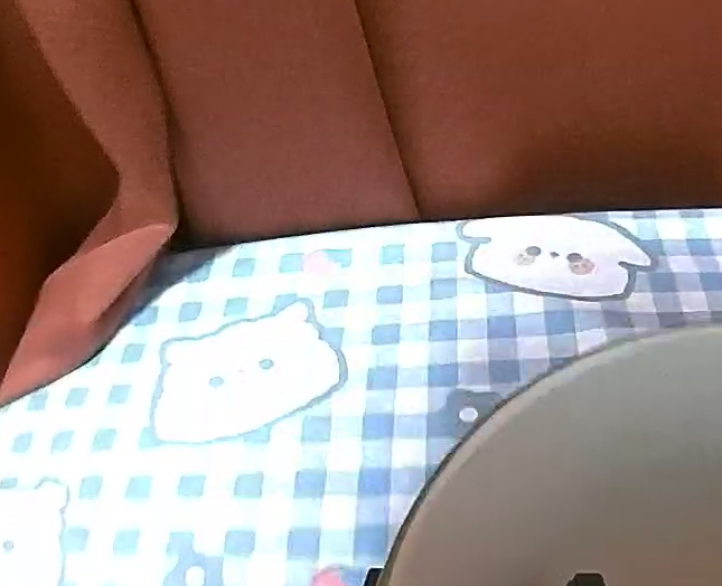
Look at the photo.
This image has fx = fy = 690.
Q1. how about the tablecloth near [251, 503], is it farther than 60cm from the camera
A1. No.

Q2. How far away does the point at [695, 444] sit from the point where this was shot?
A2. Looks like 11.9cm.

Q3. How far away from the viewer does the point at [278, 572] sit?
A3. Roughly 26.6cm.

